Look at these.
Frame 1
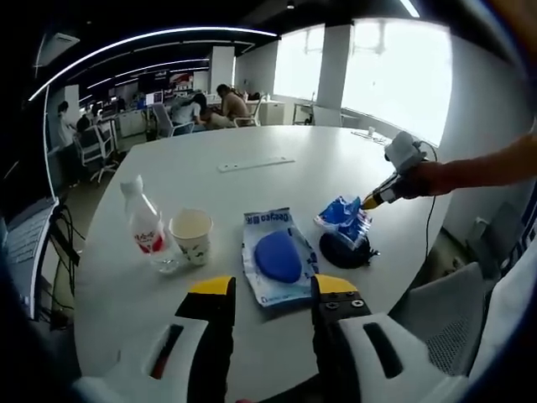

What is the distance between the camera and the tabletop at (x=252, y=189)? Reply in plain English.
The tabletop at (x=252, y=189) has a depth from the camera of 48.9 cm.
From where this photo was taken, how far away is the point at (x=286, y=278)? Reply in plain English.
Relative to the camera, the point at (x=286, y=278) sits at a depth of 26.3 cm.
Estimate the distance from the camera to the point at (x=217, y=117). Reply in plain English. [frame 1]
The point at (x=217, y=117) is at a depth of 234.2 cm.
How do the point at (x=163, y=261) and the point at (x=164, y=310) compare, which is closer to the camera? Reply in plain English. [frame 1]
Comparing the point at (x=163, y=261) and the point at (x=164, y=310), the smaller distance from the camera belongs to the point at (x=164, y=310).
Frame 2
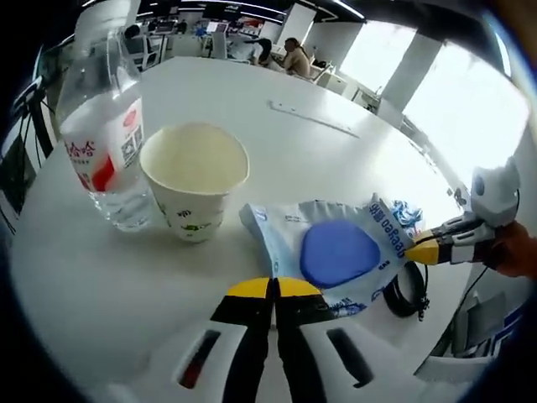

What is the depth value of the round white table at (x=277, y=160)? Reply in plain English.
From the lens, the round white table at (x=277, y=160) is about 25.1 cm away.
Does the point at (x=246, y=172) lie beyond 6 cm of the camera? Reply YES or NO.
YES
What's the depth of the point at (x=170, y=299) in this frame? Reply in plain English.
The depth of the point at (x=170, y=299) is 10.3 cm.
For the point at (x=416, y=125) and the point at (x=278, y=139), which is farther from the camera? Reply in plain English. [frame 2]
Given the point at (x=416, y=125) and the point at (x=278, y=139), the farther one from the lens is the point at (x=416, y=125).
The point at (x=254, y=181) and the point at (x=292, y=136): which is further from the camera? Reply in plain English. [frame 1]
Of the two, the point at (x=254, y=181) and the point at (x=292, y=136), the farther is the point at (x=292, y=136).
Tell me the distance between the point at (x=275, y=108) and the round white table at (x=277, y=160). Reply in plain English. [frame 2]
The point at (x=275, y=108) and the round white table at (x=277, y=160) sit about 19.7 cm from each other.
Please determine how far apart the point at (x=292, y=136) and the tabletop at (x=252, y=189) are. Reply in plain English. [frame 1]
From the point at (x=292, y=136) to the tabletop at (x=252, y=189) it is 64.1 cm.
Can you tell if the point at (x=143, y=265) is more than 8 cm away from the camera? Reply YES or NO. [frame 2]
YES
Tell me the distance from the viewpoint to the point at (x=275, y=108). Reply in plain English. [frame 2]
The scene depth at the point at (x=275, y=108) is 37.4 cm.
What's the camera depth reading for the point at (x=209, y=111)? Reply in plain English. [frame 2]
Seen from the camera, the point at (x=209, y=111) lies at a depth of 28.3 cm.
